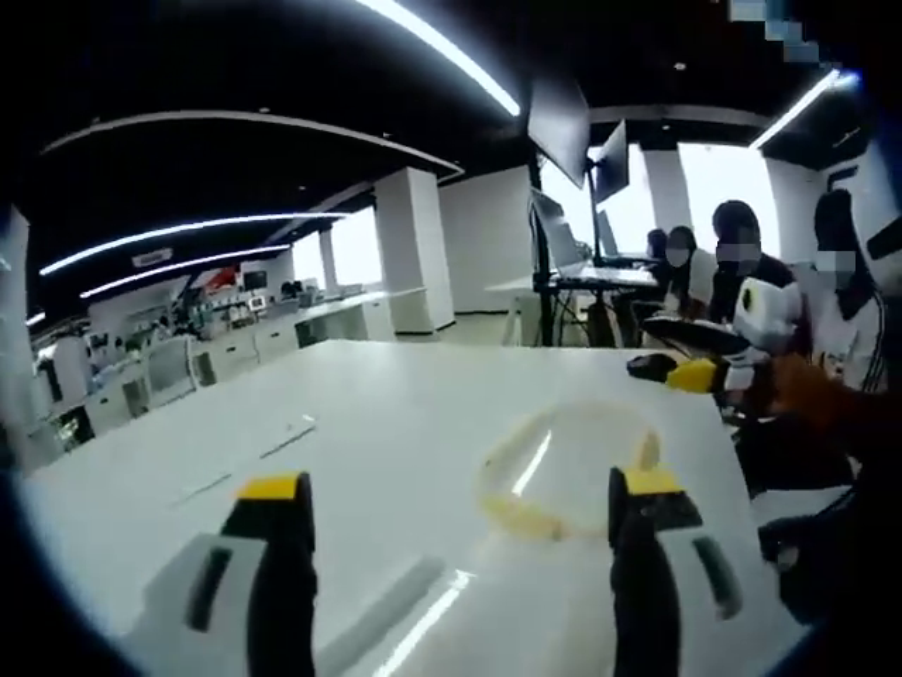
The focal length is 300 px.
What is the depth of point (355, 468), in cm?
31.5
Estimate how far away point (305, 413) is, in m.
0.478
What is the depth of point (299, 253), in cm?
572.5
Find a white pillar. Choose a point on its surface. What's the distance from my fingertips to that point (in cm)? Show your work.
Where the fingertips would meet: pixel (449, 452), depth ≈ 12.4 cm
White pillar: pixel (409, 215), depth ≈ 418.2 cm
Ahead = object depth - fingertip depth = 418.2 - 12.4 = 405.8 cm
Right of the fingertips ≈ -69.7 cm
Down from the fingertips ≈ -190.8 cm
Total distance = √(ahead² + right² + down²) = √(405.8² + (-69.7)² + (-190.8)²) = 453.8 cm
